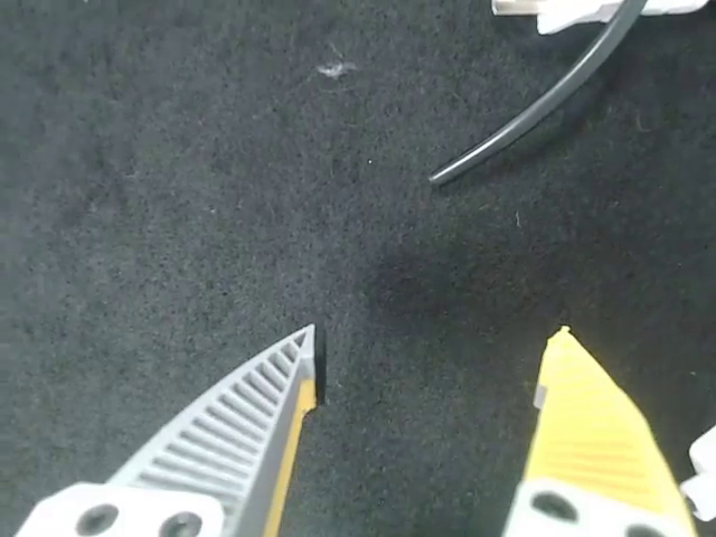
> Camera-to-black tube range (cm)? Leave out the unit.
11.8
